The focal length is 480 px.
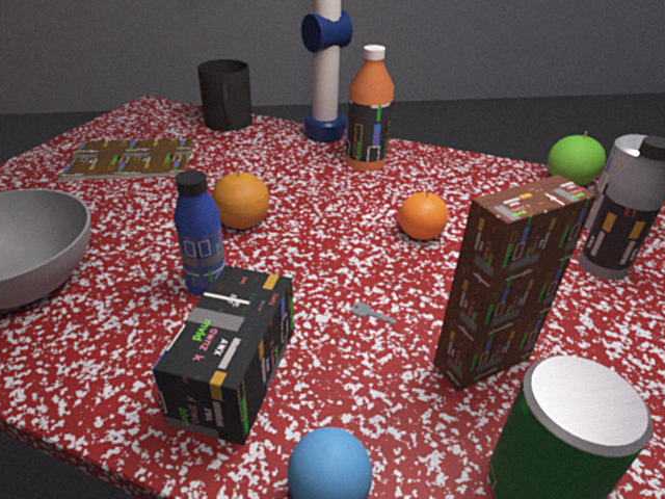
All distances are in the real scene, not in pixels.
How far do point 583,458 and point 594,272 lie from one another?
1.144ft

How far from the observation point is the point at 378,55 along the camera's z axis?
0.69 m

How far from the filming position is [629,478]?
38.1 cm

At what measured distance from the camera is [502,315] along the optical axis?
39.9 cm

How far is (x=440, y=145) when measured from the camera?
8.584 ft

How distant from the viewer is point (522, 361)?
46.8 centimetres

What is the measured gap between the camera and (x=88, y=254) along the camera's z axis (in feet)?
1.91

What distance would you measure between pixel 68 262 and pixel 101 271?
73 mm

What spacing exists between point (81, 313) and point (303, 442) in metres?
0.30

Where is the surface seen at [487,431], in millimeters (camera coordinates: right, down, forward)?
(129, 152, 409)

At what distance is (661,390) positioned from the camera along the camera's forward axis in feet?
1.48

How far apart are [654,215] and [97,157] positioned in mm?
771

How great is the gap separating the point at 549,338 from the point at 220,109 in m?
0.65

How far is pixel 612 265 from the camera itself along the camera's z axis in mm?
565

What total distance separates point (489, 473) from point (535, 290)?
14.7cm

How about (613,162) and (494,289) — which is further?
(613,162)

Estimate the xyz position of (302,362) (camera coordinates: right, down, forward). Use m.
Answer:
(-0.028, 0.107, 0.460)

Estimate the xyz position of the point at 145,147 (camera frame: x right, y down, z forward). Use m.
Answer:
(-0.315, -0.173, 0.807)

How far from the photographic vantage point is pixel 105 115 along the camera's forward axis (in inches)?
36.86
